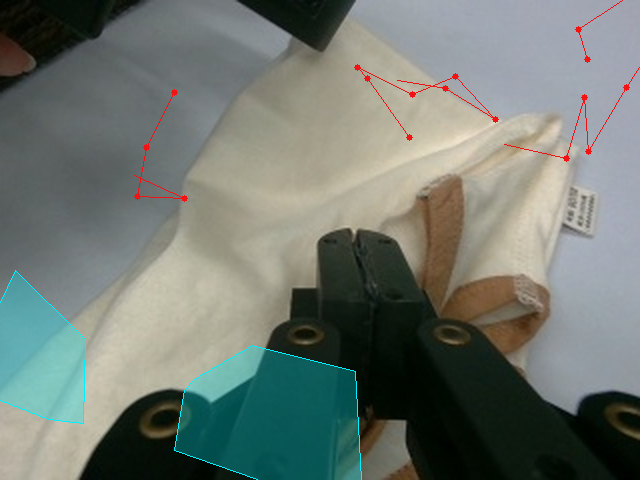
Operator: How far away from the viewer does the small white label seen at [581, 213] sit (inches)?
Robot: ~6.2 inches
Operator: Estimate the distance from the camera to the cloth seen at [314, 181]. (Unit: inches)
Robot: ~6.4 inches
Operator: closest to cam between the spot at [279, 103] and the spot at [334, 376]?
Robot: the spot at [334, 376]
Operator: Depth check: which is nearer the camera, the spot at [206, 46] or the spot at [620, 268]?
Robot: the spot at [620, 268]
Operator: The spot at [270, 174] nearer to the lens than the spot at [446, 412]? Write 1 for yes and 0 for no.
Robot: 0
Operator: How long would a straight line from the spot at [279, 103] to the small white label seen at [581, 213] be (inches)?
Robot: ~4.6 inches
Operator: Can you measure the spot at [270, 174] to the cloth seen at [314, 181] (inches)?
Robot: ~0.7 inches
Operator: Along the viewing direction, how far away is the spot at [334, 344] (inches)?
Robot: ~2.8 inches
